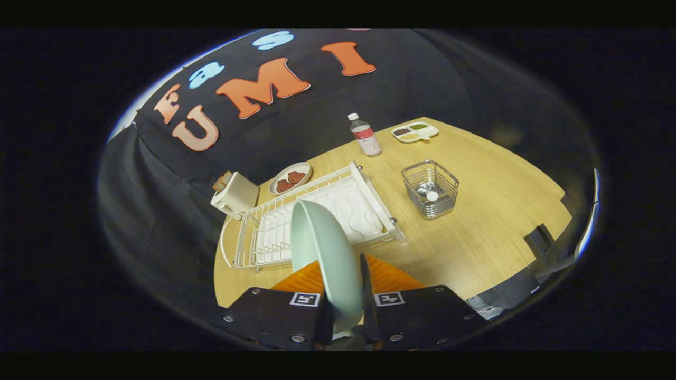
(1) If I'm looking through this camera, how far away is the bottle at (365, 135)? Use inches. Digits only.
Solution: 19.0
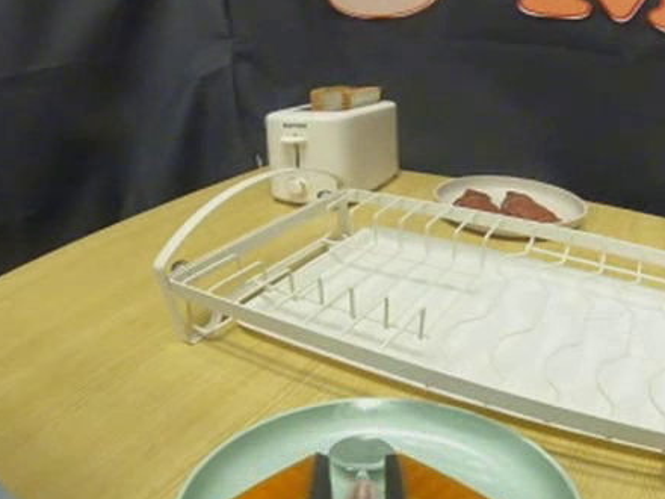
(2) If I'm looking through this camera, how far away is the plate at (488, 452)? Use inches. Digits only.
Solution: 9.8
